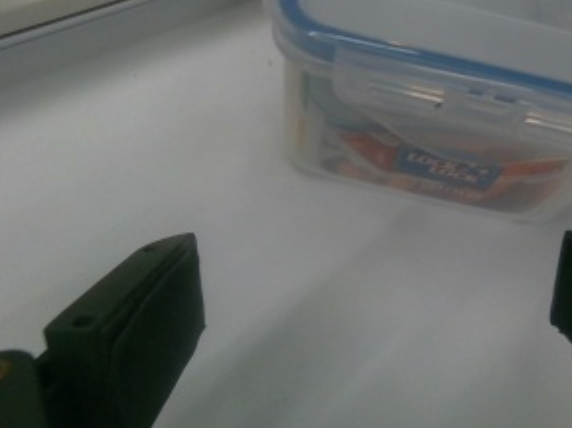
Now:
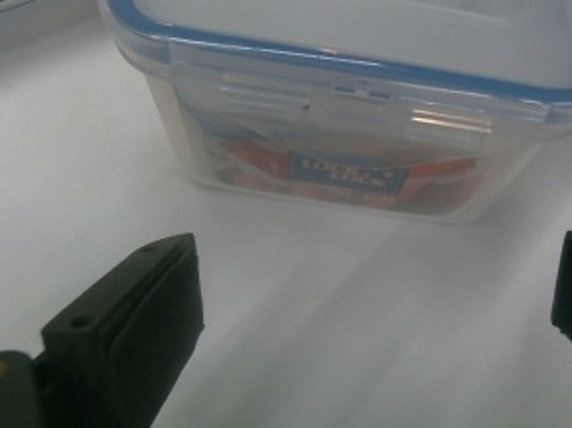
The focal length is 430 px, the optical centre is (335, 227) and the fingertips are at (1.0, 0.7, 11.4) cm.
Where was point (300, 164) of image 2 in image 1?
[406, 157]
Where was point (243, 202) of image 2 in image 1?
[339, 189]
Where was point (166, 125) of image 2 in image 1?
[290, 113]
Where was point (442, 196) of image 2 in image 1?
[525, 195]
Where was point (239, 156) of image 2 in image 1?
[351, 147]
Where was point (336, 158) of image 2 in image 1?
[444, 153]
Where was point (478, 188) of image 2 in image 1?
[555, 191]
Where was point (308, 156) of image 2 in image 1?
[420, 150]
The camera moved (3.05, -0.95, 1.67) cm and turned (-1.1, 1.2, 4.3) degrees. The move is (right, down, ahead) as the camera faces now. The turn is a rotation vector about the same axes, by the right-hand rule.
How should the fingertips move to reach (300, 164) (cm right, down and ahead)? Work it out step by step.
Match in image 1: (406, 157)
Lens distortion: small
With the camera's turn undone = (406, 157) rotated by (1.1, -1.2, -4.3) degrees = (391, 144)
Shift in x = 391 − 300 = 91 px
Pixels from centre = 391 − 335 = 56 px
Depth = (focal length × move right − pixels from centre × move ahead) / shift = (430 × 3.05 − 56 × 1.67) / 91 = (1311.5 − 93.52) / 91 = 1217.98 / 91 = 13.4 cm
Right of the camera = (x − centre x) × depth / focal length = (300 − 335) × 13.4 / 430 = -1.1 cm
Down from the camera = (y − centre y) × depth / focal length = (164 − 227) × 13.4 / 430 = -2.0 cm
Offset = (right, down, depth) − fingertips = (-1.1, -2.0, 13.4) − (1.0, 0.7, 11.4) = (-2.1, -2.7, 2.0) cm
Between the fingers? no
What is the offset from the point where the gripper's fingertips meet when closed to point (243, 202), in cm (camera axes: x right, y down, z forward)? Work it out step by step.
Match in image 1: (339, 189)
Lens distortion: small
With the camera's turn undone = (339, 189) rotated by (1.1, -1.2, -4.3) degrees = (327, 181)
Shift in x = 327 − 243 = 84 px
Pixels from centre = 327 − 335 = -8 px
Depth = (focal length × move right − pixels from centre × move ahead) / shift = (430 × 3.05 − (-8) × 1.67) / 84 = (1311.5 − (-13.36)) / 84 = 1324.86 / 84 = 15.8 cm
Right of the camera = (x − centre x) × depth / focal length = (243 − 335) × 15.8 / 430 = -3.4 cm
Down from the camera = (y − centre y) × depth / focal length = (202 − 227) × 15.8 / 430 = -0.9 cm
Offset = (right, down, depth) − fingertips = (-3.4, -0.9, 15.8) − (1.0, 0.7, 11.4) = (-4.4, -1.6, 4.4) cm
Between the fingers? no
